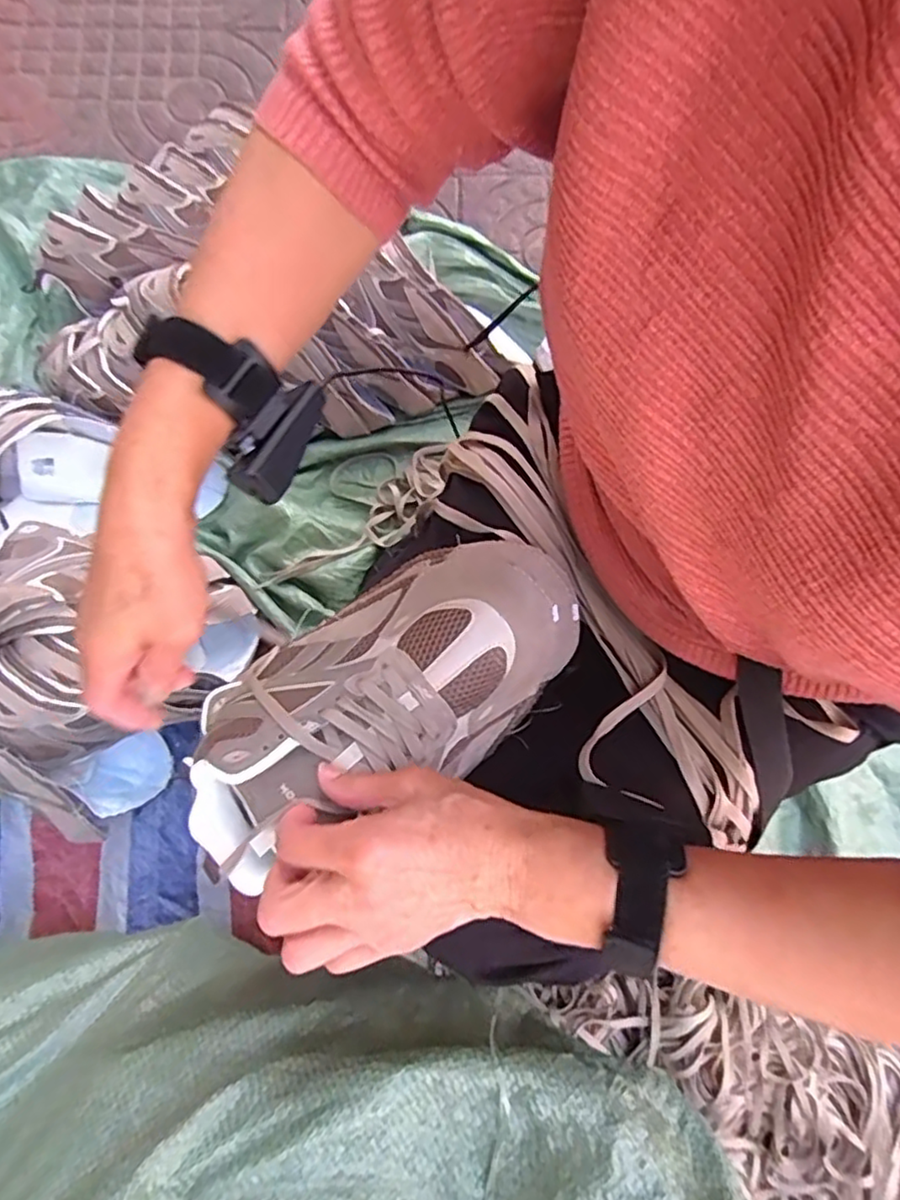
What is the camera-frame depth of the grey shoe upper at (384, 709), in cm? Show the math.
Opposite edges: (189, 831), (571, 585)
Physical span across the view ≈ 28.0 cm
Apparent span = √((571 - 189)² + (831 - 585)²) = 454 px
Focal length ≈ 660 px
Distance from the camera = focal length × physical span / apparent span = 660 × 28.0 / 454 = 40.7 cm
